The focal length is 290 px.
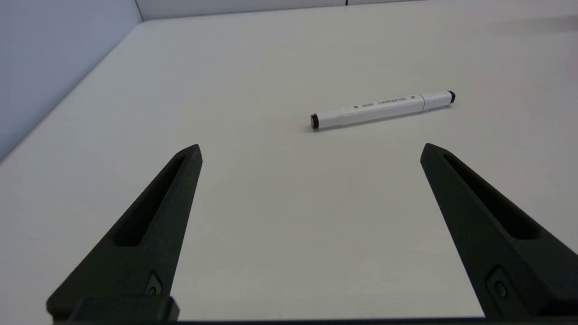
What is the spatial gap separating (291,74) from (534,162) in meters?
0.277

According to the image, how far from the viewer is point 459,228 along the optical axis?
0.094m

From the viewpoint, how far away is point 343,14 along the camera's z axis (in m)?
0.543

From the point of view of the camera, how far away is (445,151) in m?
0.108

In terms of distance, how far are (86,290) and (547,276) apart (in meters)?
0.100

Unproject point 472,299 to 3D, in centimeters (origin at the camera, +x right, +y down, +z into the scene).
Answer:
(10.3, 7.7, 16.6)

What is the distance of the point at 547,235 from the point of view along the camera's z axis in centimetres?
7.4

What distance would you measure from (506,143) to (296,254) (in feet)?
0.710

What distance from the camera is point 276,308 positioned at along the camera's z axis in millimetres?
170

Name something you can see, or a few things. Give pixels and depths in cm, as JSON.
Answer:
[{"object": "black marker", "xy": [382, 109], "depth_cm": 29.0}]

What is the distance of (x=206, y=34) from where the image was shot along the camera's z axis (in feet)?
1.685

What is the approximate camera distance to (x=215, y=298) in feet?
0.581

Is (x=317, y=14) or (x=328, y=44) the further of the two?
(x=317, y=14)

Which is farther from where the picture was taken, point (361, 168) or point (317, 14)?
point (317, 14)

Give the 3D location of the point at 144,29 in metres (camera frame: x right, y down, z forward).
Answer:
(-0.286, -0.264, 0.556)

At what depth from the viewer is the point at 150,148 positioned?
29.0 centimetres

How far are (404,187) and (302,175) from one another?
0.083m
